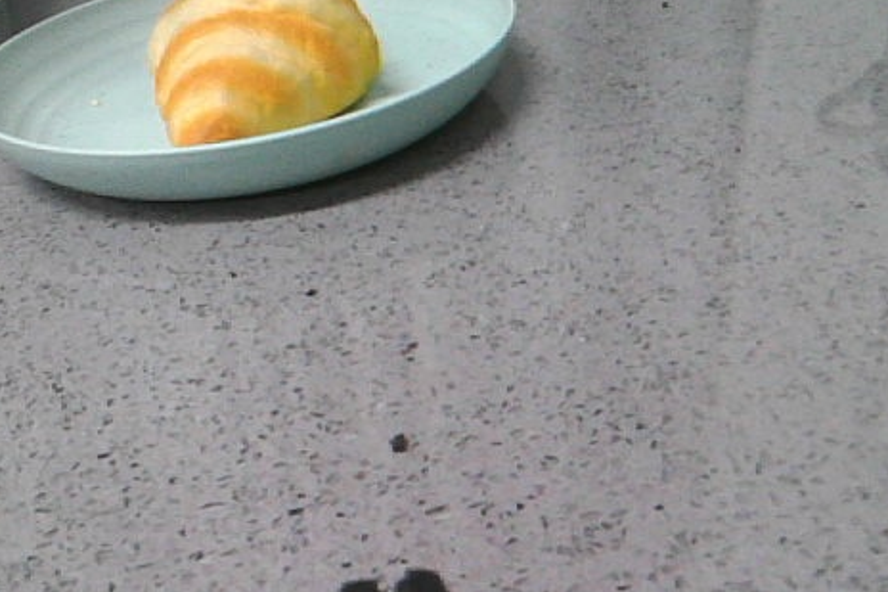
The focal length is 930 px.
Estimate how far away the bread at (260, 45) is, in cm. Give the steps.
Actual span ≈ 8.0 cm
Edges: (153, 66), (372, 24)
Span in the image = sqrt((372 - 153)^2 + (66 - 24)^2) = 223 px
Distance = focal length * actual span / span in the image = 930 * 8.0 / 223 = 33.4 cm
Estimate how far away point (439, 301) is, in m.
0.246
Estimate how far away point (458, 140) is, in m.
0.323
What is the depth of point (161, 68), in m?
0.328
